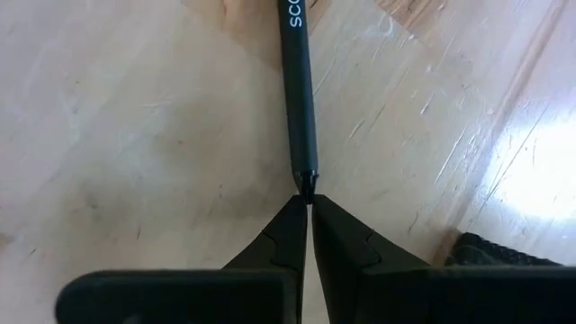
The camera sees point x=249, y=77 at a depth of 10.7 cm.
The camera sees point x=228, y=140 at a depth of 10.5 cm.
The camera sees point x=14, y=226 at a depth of 8.9 cm.
